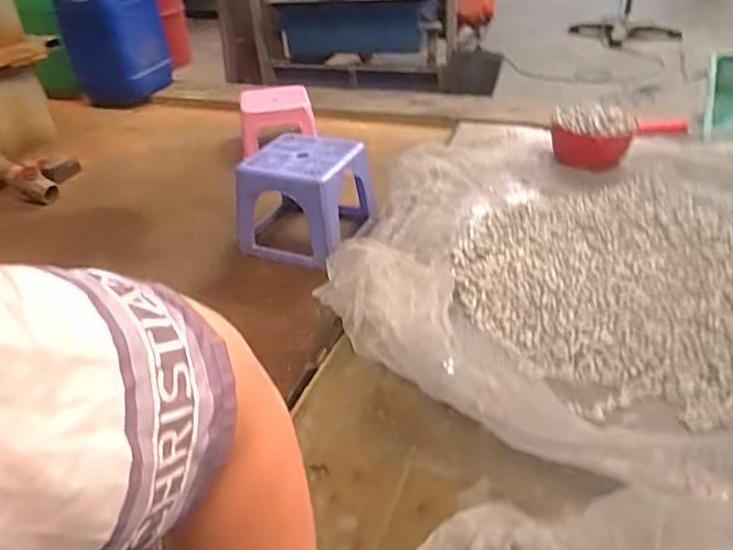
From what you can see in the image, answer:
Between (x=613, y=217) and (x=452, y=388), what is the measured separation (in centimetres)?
55.9

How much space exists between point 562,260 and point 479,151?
1.570 ft

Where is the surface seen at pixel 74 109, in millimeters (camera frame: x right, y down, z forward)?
(-1249, -706, 2503)

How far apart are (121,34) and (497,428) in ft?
7.340

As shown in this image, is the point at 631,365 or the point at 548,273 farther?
the point at 548,273

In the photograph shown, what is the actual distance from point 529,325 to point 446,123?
1158mm

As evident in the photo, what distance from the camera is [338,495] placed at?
2.151ft

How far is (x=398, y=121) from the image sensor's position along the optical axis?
2049 mm

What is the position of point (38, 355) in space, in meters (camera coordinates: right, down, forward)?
(-0.086, 0.021, 0.154)

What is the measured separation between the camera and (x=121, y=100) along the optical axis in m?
2.458

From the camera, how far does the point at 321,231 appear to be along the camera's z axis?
4.190 feet

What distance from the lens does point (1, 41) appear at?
1582 millimetres

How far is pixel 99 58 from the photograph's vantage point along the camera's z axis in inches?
91.65

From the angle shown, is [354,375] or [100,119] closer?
[354,375]

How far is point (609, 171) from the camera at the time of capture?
1.316m

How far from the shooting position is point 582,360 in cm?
80.0

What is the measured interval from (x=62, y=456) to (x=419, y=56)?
242.0 centimetres

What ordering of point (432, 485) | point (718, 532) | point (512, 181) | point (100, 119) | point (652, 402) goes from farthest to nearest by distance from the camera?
point (100, 119), point (512, 181), point (652, 402), point (432, 485), point (718, 532)

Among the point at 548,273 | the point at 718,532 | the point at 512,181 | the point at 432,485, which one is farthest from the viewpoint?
the point at 512,181

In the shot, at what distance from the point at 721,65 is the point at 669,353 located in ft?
4.465

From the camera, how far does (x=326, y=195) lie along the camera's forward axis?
4.141 ft

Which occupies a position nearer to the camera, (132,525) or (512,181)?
(132,525)

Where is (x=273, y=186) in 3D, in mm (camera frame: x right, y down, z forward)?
(-200, -189, 1255)
